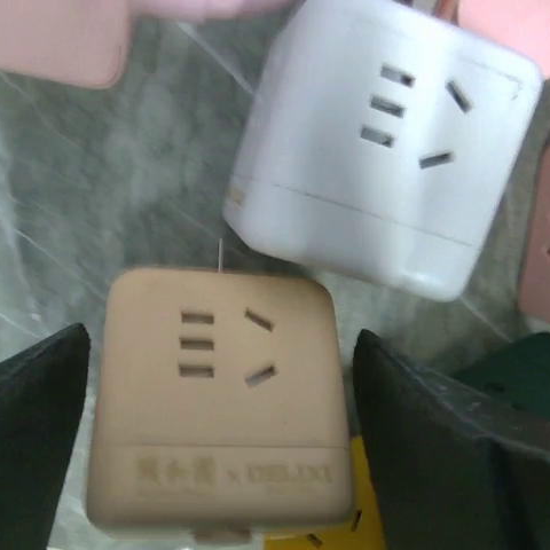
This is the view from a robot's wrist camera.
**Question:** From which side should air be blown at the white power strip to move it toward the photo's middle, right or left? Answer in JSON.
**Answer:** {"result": "right"}

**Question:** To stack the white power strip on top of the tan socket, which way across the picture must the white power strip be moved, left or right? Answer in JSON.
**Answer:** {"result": "left"}

